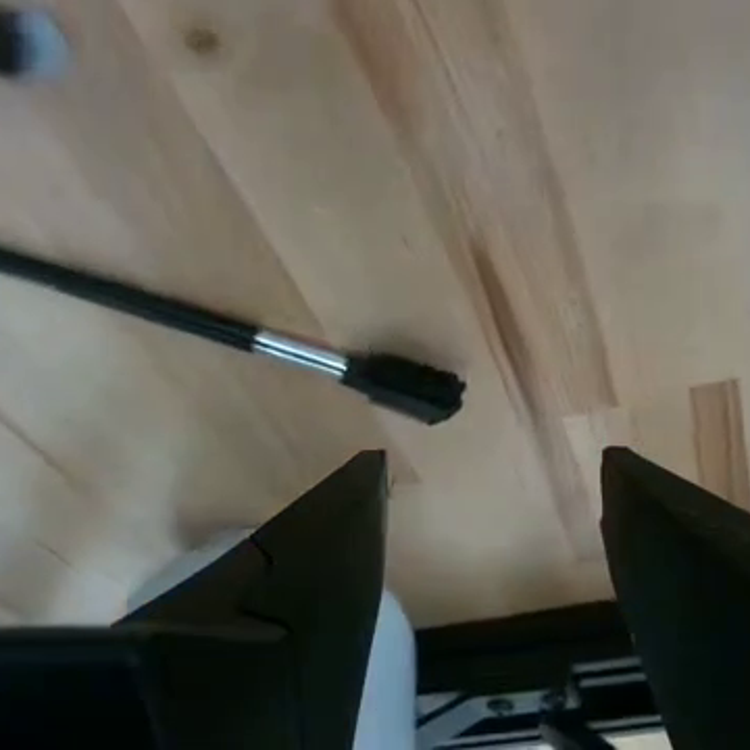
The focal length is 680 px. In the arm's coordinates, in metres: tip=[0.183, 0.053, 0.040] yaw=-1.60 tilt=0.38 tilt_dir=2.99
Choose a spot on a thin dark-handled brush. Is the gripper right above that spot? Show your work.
Thin dark-handled brush: at (417, 388)
Where the gripper would land: (503, 297)
Gap right in the picture: about -0.018 m
Gap up in the picture: about -0.020 m
Picture right, in the arm's axes = (cos(yaw), sin(yaw)) = (cos(-1.60), sin(-1.60)) = (-0.029, -1.000)
Picture up, in the arm's axes = (-sin(yaw), cos(yaw)) = (1.000, -0.029)
Move = gap right * picture right + gap up * picture up = -0.018 * (-0.029, -1.000) + (-0.020) * (1.000, -0.029) = (-0.019, 0.019) m
Target = tip + move = (0.183, 0.053) + (-0.019, 0.019) = (0.164, 0.072) m
Length of the move = sqrt((-0.019)^2 + 0.019^2) = 0.027 m
Lined up (within 0.02 m)? 0.027 >= 0.02, so no
